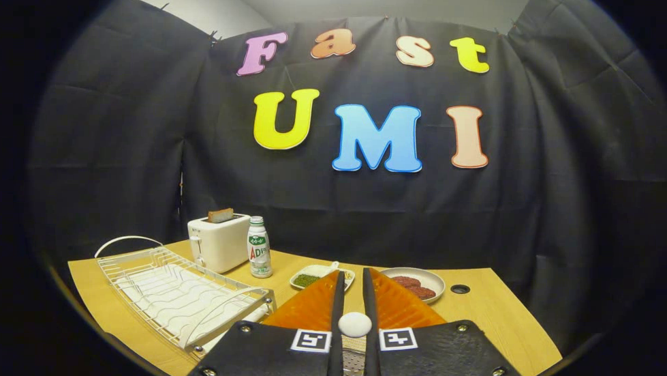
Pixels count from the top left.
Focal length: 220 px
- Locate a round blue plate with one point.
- No round blue plate in this image.
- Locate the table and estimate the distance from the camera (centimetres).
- (x=501, y=318), 29.3 cm
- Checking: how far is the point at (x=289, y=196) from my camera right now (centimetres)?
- About 89.7 cm.
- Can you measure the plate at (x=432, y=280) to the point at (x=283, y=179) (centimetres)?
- About 69.0 cm.
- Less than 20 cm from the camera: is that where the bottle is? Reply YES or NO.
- NO.
